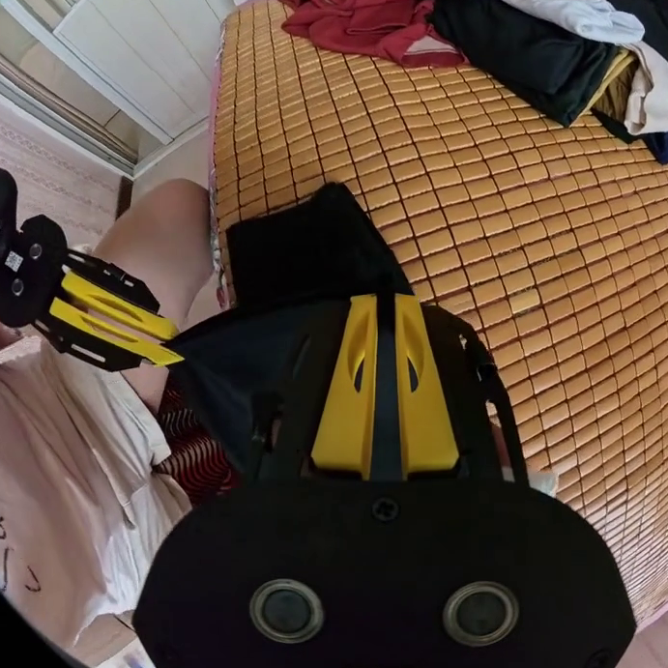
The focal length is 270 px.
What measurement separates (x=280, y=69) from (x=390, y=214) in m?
0.35

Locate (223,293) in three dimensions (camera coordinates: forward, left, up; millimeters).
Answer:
(351, 149, 50)

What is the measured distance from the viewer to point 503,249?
25.1 cm

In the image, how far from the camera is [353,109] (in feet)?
0.94

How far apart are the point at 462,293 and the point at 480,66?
0.35m

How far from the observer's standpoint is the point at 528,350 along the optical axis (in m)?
0.25

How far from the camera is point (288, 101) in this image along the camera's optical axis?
0.31 meters

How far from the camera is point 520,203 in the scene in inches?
9.49

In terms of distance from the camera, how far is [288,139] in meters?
0.31

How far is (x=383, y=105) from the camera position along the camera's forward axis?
0.897ft

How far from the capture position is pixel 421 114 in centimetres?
26.6

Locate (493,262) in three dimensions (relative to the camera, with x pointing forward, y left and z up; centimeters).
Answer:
(25.5, -17.4, 7.6)

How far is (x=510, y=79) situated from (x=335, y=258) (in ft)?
1.17

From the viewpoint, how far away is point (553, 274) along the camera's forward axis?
23.7 centimetres

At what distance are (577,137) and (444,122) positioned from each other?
201mm

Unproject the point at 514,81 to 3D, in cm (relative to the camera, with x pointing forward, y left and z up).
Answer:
(20.5, -23.3, 33.9)

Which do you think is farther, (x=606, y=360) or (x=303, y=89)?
(x=303, y=89)

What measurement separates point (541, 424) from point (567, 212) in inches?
10.40

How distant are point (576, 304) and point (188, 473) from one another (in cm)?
63.7
